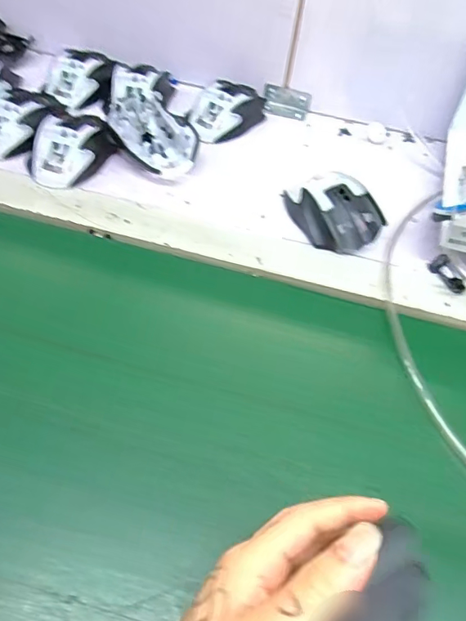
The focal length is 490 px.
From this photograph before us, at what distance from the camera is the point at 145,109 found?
1.779ft

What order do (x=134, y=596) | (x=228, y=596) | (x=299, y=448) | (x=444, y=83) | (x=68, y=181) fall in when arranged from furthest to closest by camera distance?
1. (x=444, y=83)
2. (x=68, y=181)
3. (x=299, y=448)
4. (x=134, y=596)
5. (x=228, y=596)

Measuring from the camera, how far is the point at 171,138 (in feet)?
1.78

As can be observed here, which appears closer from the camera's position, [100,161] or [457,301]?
[457,301]

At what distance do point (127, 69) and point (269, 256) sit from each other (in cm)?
31.4

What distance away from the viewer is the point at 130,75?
58.9 centimetres

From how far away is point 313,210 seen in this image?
18.86 inches

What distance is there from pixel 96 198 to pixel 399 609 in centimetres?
42.1

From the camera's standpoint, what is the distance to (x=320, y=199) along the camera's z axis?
476 millimetres

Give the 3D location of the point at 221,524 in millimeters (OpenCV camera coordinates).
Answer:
(-8, 141, 326)

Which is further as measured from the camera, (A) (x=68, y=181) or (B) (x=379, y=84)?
(B) (x=379, y=84)

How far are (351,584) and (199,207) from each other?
15.10 inches

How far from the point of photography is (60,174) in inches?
19.70

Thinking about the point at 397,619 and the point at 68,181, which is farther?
the point at 68,181

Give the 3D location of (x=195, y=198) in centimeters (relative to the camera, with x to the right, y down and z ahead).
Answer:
(-3.9, -11.6, 51.3)

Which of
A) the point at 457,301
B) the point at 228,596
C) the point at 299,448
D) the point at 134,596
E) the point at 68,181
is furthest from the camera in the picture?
the point at 68,181

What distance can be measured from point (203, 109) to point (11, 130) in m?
0.21

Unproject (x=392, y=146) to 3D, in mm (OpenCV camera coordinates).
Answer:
(194, -200, 602)

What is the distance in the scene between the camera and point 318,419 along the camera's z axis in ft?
1.22

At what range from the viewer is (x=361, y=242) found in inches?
18.41

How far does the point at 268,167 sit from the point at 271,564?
43.2 centimetres

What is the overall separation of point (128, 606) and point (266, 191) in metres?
0.40

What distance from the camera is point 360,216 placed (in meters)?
0.47
